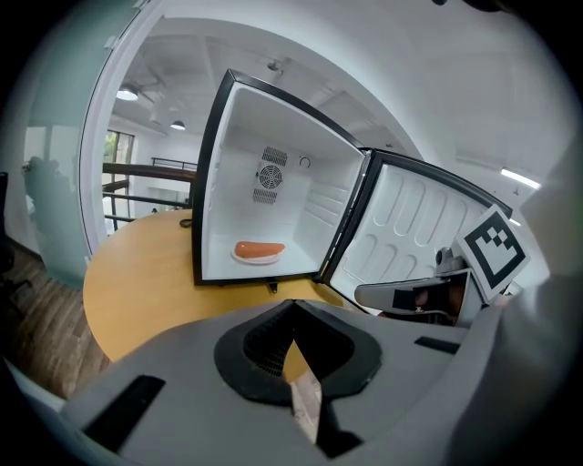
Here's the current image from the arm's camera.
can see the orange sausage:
True
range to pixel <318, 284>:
49.6 cm
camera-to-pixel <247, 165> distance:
41.2 cm
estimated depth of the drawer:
Not in frame
